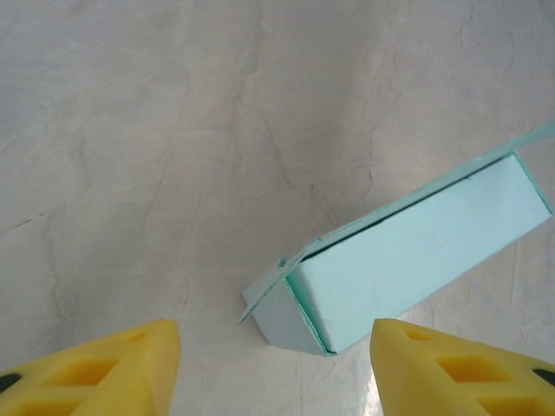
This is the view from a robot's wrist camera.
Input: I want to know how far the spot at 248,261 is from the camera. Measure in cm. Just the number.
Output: 23.9
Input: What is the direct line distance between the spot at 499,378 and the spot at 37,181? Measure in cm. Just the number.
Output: 26.5
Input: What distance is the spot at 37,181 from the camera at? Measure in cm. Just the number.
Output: 22.8
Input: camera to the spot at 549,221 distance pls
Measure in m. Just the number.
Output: 0.310
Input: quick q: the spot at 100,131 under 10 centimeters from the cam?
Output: no
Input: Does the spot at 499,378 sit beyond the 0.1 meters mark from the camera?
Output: no
